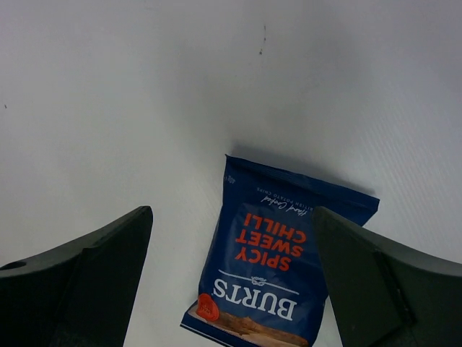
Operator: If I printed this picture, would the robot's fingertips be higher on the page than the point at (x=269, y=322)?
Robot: yes
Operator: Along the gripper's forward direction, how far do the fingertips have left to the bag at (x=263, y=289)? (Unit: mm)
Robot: 6
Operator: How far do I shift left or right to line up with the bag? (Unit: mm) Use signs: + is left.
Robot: -29
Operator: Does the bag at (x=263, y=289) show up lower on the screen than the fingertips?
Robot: yes
